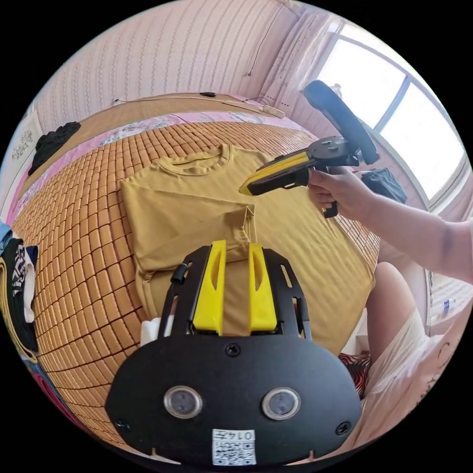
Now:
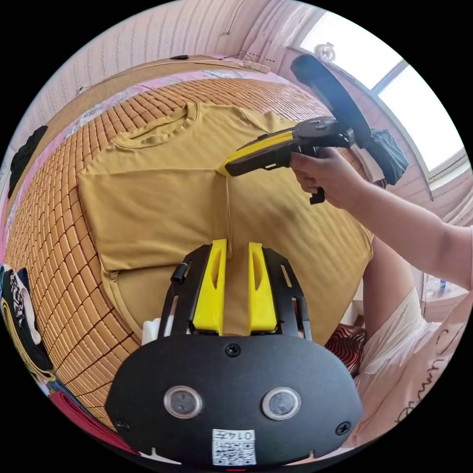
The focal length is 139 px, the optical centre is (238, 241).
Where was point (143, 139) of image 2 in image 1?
[185, 168]
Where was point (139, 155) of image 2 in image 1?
[181, 181]
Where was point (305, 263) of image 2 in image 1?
[315, 286]
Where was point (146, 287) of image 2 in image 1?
hidden
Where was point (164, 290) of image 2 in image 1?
hidden
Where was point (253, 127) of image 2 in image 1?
hidden
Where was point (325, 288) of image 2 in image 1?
[332, 309]
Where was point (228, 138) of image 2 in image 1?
hidden
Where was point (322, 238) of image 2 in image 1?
[329, 266]
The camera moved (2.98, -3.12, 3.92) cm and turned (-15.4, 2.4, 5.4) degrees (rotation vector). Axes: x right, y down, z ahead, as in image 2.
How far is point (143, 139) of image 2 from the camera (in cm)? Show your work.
Match in image 1: (185, 168)
Lens distortion: too large to triangulate
Depth by eye ~ 18.9 cm
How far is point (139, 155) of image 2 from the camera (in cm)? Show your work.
Match in image 1: (181, 181)
Lens distortion: too large to triangulate
Depth by eye ~ 18.4 cm
